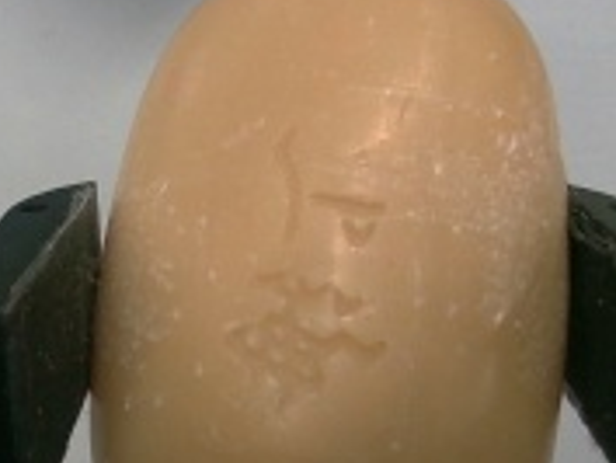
So is point [109, 57] further from the camera than 30 cm, would you say? True or false?

false

Give the depth of point [457, 311] relative to the camera. (Unit: cm)

8.2 cm

Which of point [332, 290] and point [113, 64] is at the greater distance from the camera?

point [113, 64]

What depth does the camera see point [224, 377] at in cm?

8.1 cm

How far away from the viewer does point [495, 120] sit in cm?

9.0 cm

How far away does point [495, 388] sit from the point where this was shot in cm?

8.3 cm

Judging from the image, how far is point [332, 290] from point [113, 64] in cm?

13.9 cm

